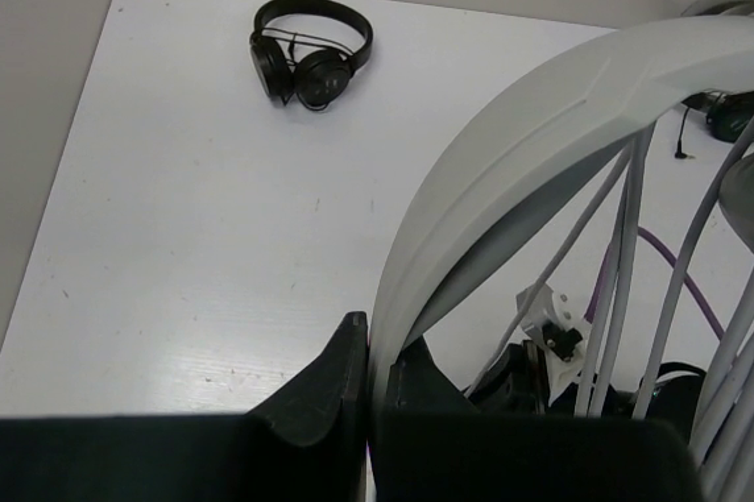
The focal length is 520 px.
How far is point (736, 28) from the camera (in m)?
0.093
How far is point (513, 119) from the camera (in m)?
0.102
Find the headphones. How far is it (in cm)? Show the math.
Pixel: (319, 78)
Opposite edges: (249, 42), (365, 63)
Span in the image = √((365 - 249)² + (63 - 42)²) = 118 px
Real span ≈ 14.0 cm
Depth = focal length · real span / span in the image = 520 · 14.0 / 118 = 61.7 cm
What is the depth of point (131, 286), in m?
0.564
